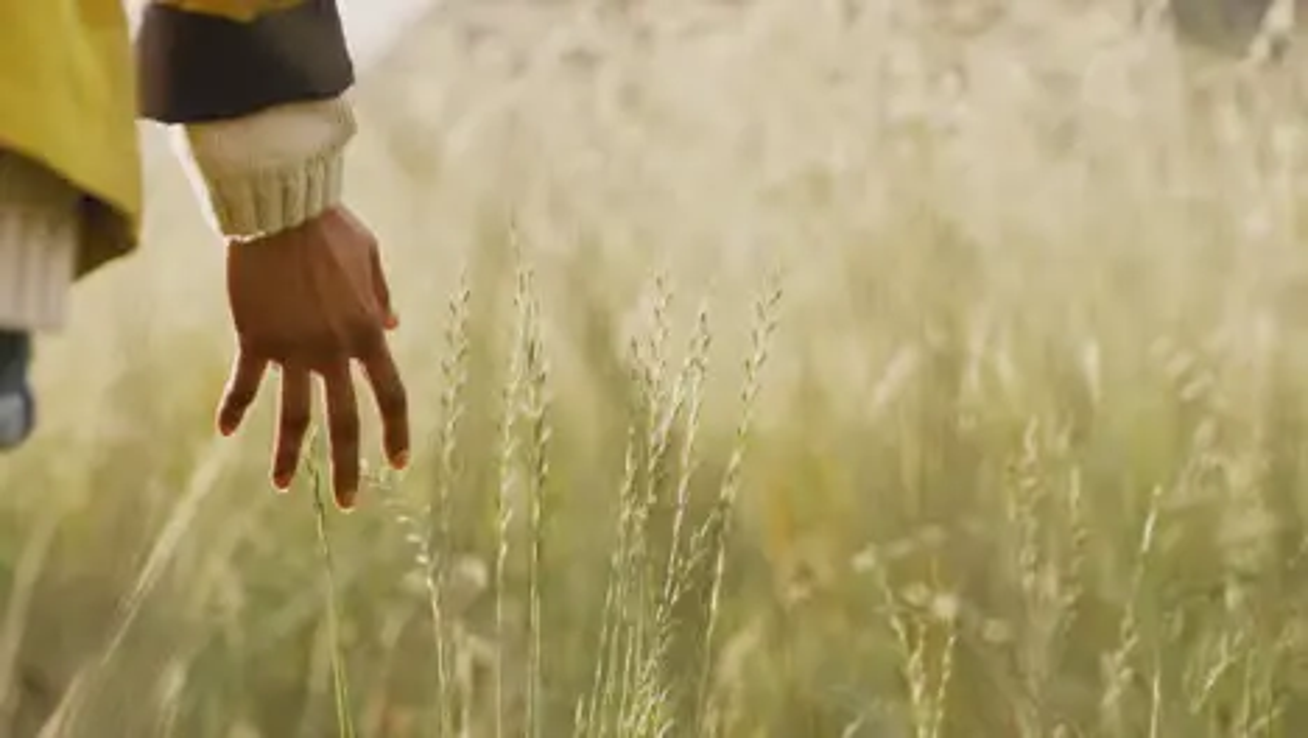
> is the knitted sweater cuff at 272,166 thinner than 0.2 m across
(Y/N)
Y.
